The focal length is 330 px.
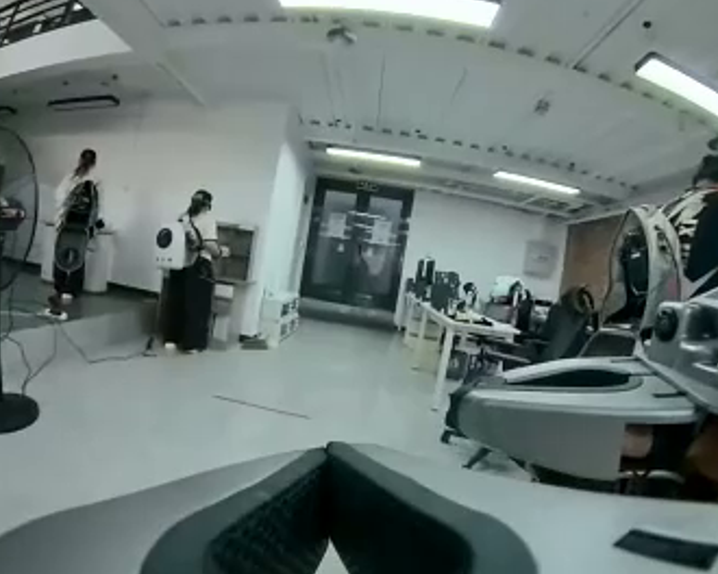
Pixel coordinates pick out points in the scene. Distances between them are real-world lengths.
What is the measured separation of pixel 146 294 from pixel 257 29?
10.488 ft

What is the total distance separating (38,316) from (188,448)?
1.781m

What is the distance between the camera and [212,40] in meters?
2.196

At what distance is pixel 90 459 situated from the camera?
117.3cm

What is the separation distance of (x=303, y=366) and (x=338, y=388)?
549mm

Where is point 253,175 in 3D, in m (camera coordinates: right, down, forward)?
(-1.210, -1.300, 3.549)

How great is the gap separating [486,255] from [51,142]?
22.715 ft

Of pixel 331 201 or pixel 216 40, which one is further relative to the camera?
pixel 331 201

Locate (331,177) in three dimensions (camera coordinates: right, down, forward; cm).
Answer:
(-41.6, -173.2, 498.1)

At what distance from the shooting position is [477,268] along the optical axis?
16.613ft

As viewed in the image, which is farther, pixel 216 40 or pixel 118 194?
pixel 118 194

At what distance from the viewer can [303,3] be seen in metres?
1.481

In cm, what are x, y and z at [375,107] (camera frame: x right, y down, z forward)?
(21.0, -208.0, 351.7)

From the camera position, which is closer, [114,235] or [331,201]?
[114,235]

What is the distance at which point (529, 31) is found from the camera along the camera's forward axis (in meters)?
1.888

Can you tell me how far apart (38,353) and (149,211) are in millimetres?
2359

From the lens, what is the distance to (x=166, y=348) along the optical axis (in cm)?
287.4

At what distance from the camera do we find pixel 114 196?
355.1 cm

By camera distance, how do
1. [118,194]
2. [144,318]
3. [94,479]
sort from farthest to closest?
1. [118,194]
2. [144,318]
3. [94,479]

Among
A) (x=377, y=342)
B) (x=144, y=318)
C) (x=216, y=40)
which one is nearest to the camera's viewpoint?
(x=216, y=40)

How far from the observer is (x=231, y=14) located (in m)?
2.058

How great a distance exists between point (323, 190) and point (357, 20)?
2.982 meters

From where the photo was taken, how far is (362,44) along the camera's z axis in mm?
2263
